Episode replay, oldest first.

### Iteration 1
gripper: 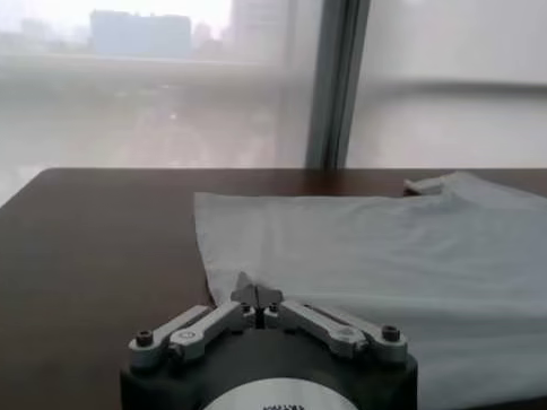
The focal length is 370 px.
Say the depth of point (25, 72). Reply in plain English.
Its depth is about 62.8 cm.

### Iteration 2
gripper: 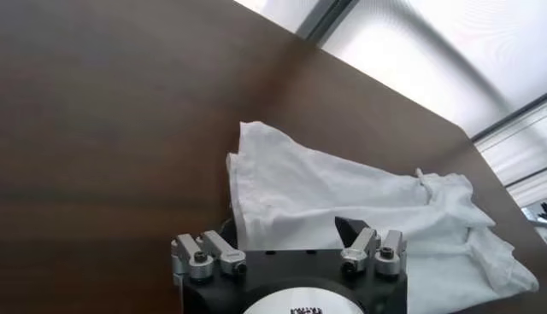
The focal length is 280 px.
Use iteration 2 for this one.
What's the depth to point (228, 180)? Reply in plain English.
I'd say 27.9 cm.
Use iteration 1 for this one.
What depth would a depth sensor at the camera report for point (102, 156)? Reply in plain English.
About 72.1 cm.
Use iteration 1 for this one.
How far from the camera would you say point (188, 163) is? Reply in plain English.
It's about 77.4 cm away.
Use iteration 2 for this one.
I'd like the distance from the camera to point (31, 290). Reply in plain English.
It's 16.0 cm away.
